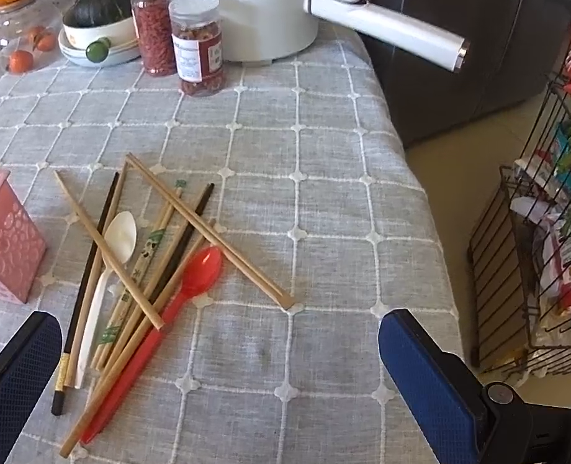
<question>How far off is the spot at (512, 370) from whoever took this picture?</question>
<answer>53.3 cm</answer>
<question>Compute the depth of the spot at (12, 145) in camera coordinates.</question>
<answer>38.2 cm</answer>
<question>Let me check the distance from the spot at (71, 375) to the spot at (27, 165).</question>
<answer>26.3 cm</answer>
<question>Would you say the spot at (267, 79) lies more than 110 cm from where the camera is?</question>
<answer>no</answer>
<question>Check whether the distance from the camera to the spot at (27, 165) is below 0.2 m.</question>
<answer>no</answer>
